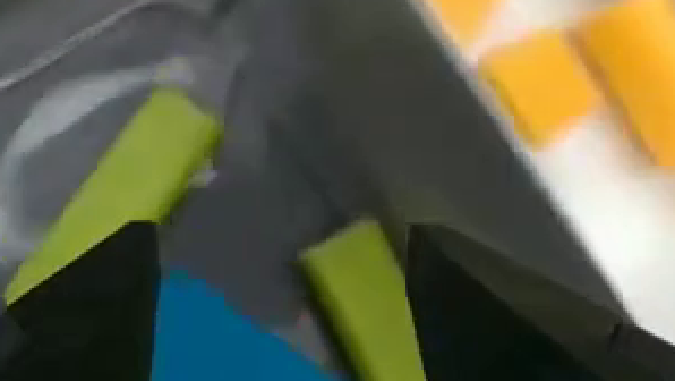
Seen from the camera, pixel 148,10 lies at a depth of 22.1 centimetres.
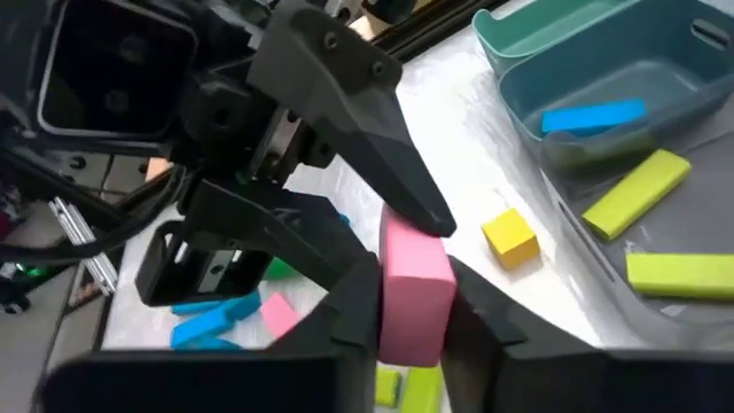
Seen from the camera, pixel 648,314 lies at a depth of 21.3 centimetres.
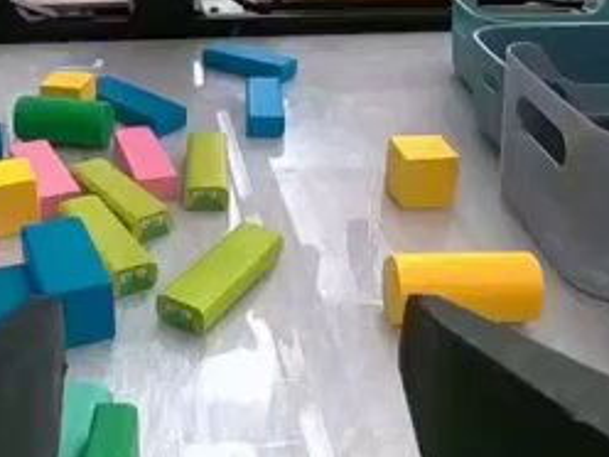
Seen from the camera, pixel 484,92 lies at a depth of 53.6 centimetres.
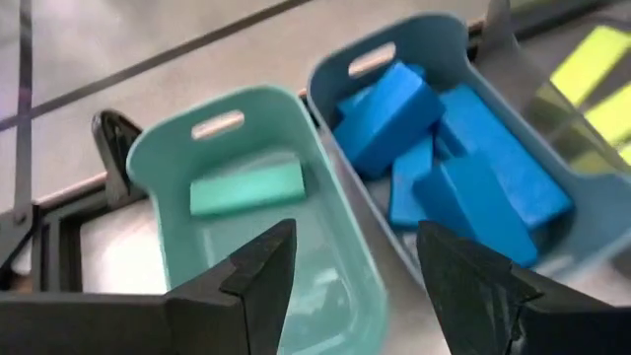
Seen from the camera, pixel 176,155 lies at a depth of 19.4 centimetres.
